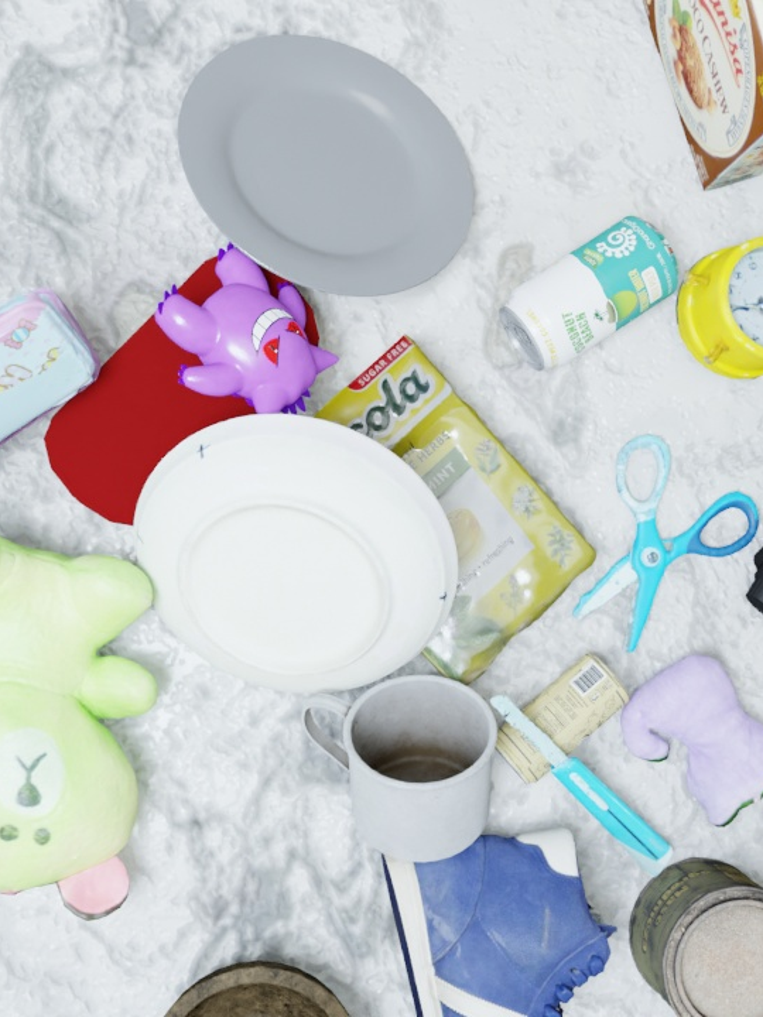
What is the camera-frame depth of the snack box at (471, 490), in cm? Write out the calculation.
Edge pixels: (332, 396), (529, 625)
Actual size across the view ≈ 17.7 cm
Size in pixels = √((529 - 332)² + (625 - 396)²) = 302 px
Focal length ≈ 1300 px
Distance from the camera = focal length · actual size / size in pixels = 1300 · 17.7 / 302 = 76.2 cm
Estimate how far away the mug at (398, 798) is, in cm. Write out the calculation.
Edge pixels: (305, 728), (498, 728)
Actual size across the view ≈ 10.9 cm
Size in pixels = 498 - 305 = 193 px
Distance from the camera = focal length · actual size / size in pixels = 1300 · 10.9 / 193 = 73.4 cm
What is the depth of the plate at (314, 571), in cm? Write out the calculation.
Edge pixels: (136, 553), (457, 553)
Actual size across the view ≈ 17.5 cm
Size in pixels = 457 - 136 = 321 px
Distance from the camera = focal length · actual size / size in pixels = 1300 · 17.5 / 321 = 70.9 cm
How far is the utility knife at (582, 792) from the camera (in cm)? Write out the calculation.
Edge pixels: (491, 699), (667, 864)
Actual size across the view ≈ 14.0 cm
Size in pixels = √((667 - 491)² + (864 - 699)²) = 241 px
Distance from the camera = focal length · actual size / size in pixels = 1300 · 14.0 / 241 = 75.5 cm
